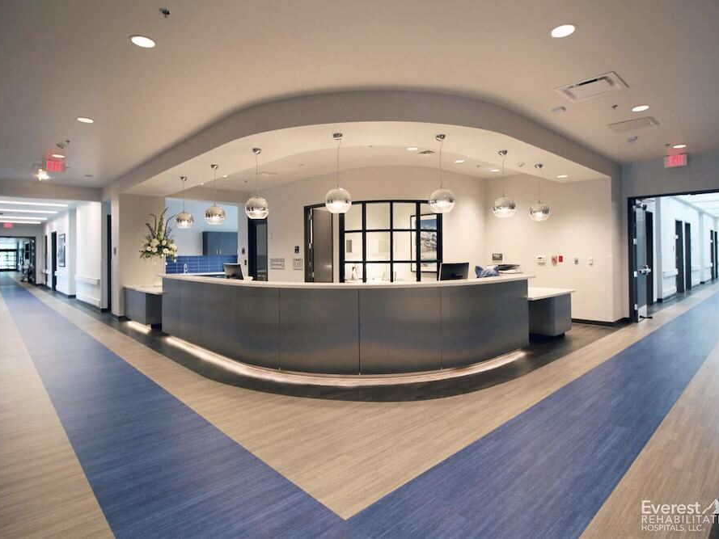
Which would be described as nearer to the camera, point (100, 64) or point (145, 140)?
point (100, 64)

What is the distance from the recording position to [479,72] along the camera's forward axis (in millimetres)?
4038

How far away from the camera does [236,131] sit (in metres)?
4.91

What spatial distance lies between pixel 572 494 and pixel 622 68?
12.7ft

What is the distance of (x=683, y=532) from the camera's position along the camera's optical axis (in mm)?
2138

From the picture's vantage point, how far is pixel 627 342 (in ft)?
21.4

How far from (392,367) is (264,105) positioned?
11.0ft

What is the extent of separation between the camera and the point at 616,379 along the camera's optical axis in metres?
4.61

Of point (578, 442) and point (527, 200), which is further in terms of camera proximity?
point (527, 200)

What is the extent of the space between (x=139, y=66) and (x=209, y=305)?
9.70 feet

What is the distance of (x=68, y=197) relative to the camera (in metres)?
9.64

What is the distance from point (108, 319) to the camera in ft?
28.8

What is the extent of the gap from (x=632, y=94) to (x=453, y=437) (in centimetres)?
429

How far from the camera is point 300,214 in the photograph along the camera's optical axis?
9.57 metres

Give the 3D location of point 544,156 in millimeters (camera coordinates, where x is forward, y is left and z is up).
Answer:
(6114, -2748, 1685)

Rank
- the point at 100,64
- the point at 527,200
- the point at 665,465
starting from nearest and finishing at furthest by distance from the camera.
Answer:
the point at 665,465 → the point at 100,64 → the point at 527,200

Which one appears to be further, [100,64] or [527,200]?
[527,200]

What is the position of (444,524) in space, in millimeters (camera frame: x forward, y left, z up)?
(2124, -441, -1331)

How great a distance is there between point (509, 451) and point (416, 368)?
171cm

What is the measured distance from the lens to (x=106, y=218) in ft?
32.2

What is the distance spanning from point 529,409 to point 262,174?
23.7ft

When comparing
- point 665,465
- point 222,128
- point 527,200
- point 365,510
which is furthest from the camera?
point 527,200

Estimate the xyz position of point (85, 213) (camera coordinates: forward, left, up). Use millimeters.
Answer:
(11194, 7849, 1596)
